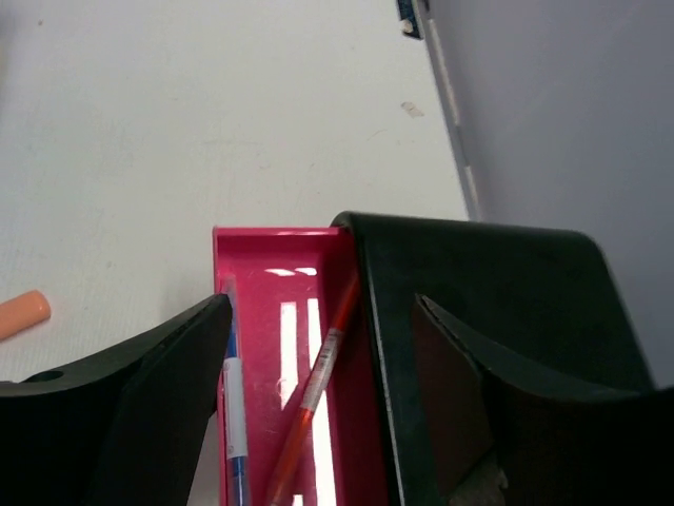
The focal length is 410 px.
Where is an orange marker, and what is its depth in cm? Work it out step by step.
Position in the image: (24, 311)
Opposite edges: (14, 299), (27, 326)
Span in the image = sqrt((27 - 14)**2 + (326 - 299)**2) = 30 px
Real span ~ 2.3 cm
Depth = focal length * real span / span in the image = 410 * 2.3 / 30 = 31.4 cm
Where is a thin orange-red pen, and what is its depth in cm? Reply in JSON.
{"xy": [284, 471], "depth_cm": 21.4}
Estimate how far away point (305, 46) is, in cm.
54.9
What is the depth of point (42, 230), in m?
0.345
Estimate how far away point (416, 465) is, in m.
0.084
